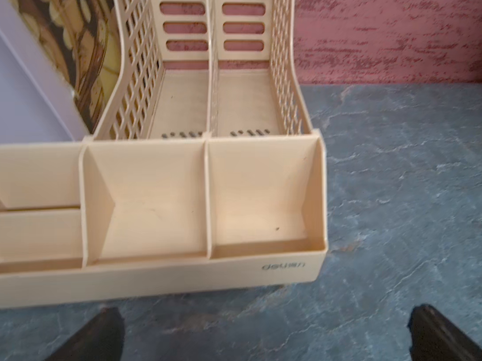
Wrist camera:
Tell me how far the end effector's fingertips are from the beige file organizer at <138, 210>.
The beige file organizer at <138, 210> is 176 millimeters away.
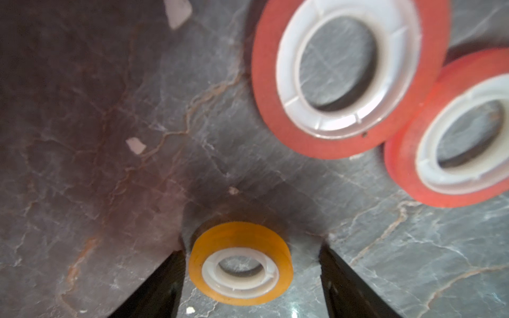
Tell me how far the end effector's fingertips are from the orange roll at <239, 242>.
The orange roll at <239, 242> is 20 millimeters away.
